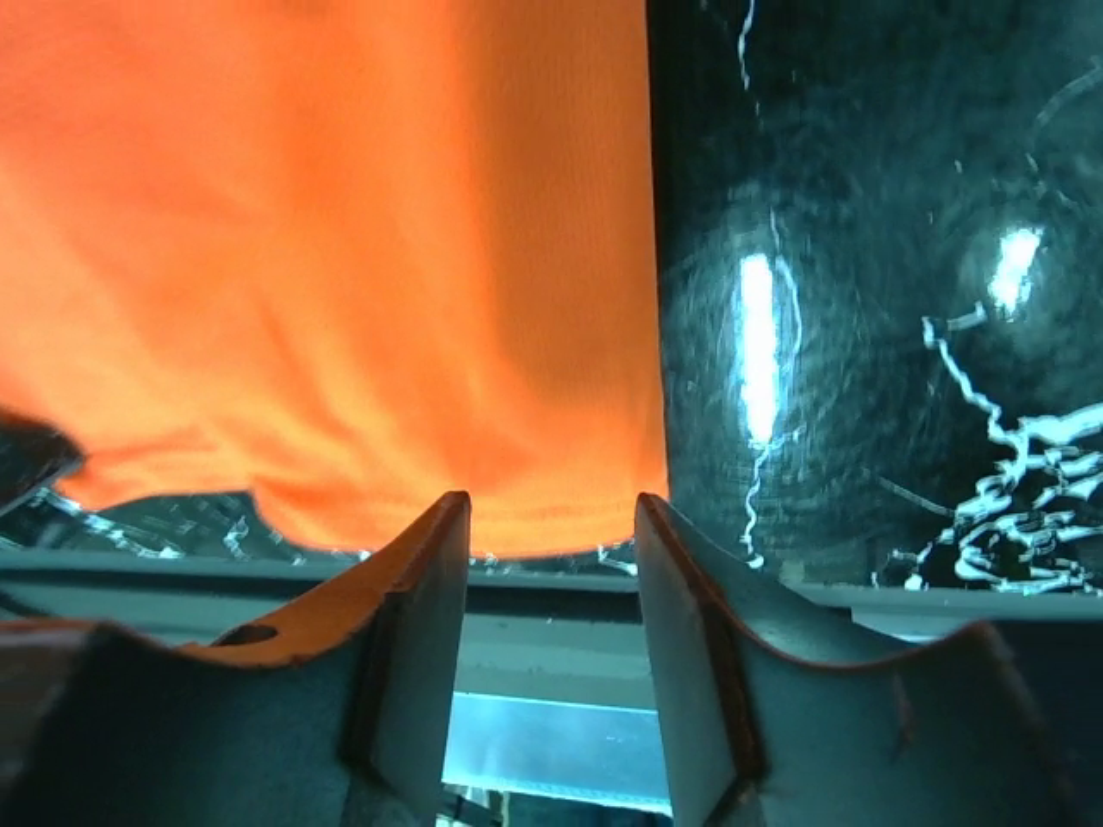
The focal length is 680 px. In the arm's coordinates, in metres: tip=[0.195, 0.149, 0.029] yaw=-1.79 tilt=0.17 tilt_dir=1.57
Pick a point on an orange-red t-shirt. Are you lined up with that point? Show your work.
Orange-red t-shirt: at (328, 245)
Spot straight below the gripper: (564, 439)
Offset right in the image ≈ -0.047 m
Offset up in the image ≈ 0.048 m
Image right, in the arm's axes = (cos(yaw), sin(yaw)) = (cos(-1.79), sin(-1.79)) = (-0.217, -0.976)
Image up, in the arm's axes = (-sin(yaw), cos(yaw)) = (0.976, -0.217)
Move = offset right × image right + offset up × image up = -0.047 × (-0.217, -0.976) + 0.048 × (0.976, -0.217) = (0.057, 0.035) m
New position = tip + move = (0.195, 0.149) + (0.057, 0.035) = (0.252, 0.184) m
Length of the move = √(0.057² + 0.035²) = 0.067 m
Lined up (within 0.02 m)? 0.067 ≥ 0.02, so no
